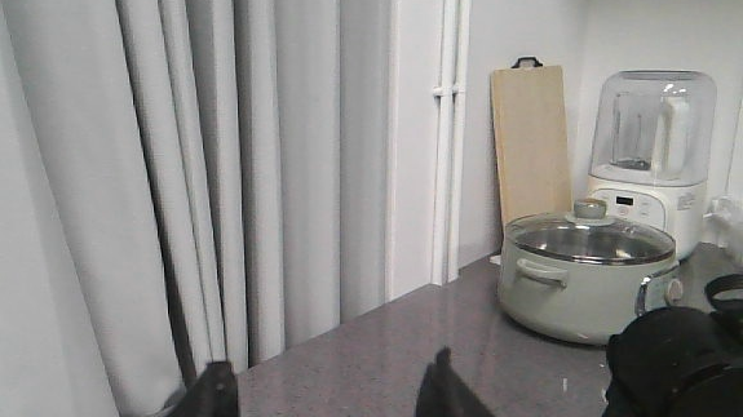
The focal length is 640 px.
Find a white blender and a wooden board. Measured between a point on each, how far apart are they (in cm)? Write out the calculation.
White blender: at (653, 136), depth: about 126.4 cm
Wooden board: at (526, 96), depth: about 123.4 cm
Gap across the image: about 26.7 cm
Depth gap = 126.4 - 123.4 = 3.0 cm
Distance = sqrt(gap across the image^2 + depth gap^2) = sqrt(26.7^2 + 3.0^2) = 26.9 cm
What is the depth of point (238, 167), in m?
0.799
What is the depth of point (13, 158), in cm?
58.6
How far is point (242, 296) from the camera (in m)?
0.841
